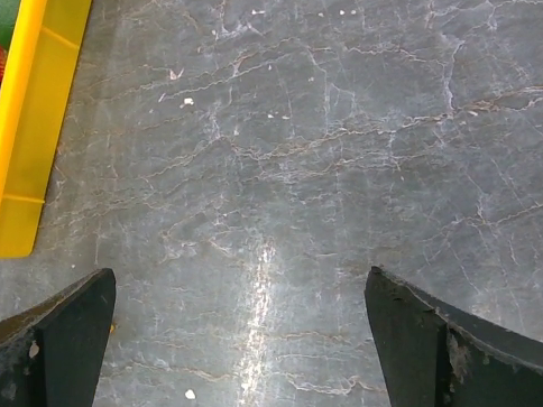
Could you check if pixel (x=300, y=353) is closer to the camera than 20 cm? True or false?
false
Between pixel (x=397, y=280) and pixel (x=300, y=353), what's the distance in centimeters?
15.4
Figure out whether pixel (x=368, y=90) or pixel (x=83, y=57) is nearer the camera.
pixel (x=368, y=90)
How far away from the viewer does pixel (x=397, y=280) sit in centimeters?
13.0
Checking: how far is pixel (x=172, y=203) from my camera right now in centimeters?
30.8
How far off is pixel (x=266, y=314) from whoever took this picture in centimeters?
27.6
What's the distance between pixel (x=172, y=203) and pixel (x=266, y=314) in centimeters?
10.3
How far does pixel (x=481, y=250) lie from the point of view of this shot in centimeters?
24.0
